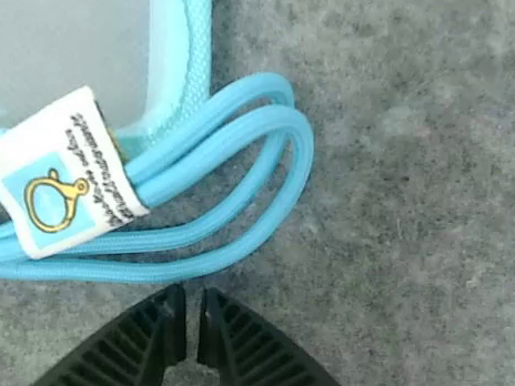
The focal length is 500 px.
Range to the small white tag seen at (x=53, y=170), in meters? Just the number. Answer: 0.104
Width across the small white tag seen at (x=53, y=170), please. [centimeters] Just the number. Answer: 2.7
